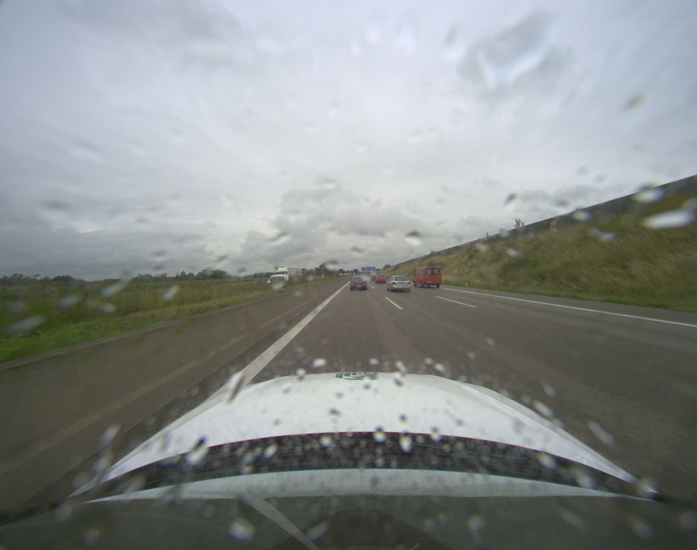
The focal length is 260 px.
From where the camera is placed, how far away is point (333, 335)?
21.8 ft

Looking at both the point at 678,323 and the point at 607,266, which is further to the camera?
the point at 607,266

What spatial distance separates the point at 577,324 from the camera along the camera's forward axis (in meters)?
7.59

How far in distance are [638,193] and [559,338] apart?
28.2m

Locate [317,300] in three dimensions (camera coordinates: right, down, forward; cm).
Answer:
(-208, 157, 1503)

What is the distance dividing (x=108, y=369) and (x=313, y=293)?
11928mm

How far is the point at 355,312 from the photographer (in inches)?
412

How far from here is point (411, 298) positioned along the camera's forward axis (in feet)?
53.4

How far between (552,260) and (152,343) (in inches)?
1250

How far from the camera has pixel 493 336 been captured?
633cm

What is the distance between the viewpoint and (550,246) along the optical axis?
29.0 metres

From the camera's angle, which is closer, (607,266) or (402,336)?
(402,336)

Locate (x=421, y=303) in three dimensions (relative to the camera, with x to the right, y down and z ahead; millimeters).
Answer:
(3555, 1547, 13620)

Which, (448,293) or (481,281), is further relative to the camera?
(481,281)

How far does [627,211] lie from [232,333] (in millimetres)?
34537

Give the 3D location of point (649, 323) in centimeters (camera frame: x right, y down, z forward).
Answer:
(847, 142, 746)

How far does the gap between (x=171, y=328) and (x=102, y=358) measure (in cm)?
97

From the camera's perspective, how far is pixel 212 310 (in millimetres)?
4702

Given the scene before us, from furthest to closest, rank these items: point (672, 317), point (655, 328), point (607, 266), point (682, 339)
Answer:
point (607, 266)
point (672, 317)
point (655, 328)
point (682, 339)

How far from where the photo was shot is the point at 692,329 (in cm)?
666

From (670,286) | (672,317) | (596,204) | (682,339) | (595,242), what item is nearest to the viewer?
(682,339)

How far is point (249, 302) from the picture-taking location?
6230 millimetres

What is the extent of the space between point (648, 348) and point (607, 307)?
7.49m
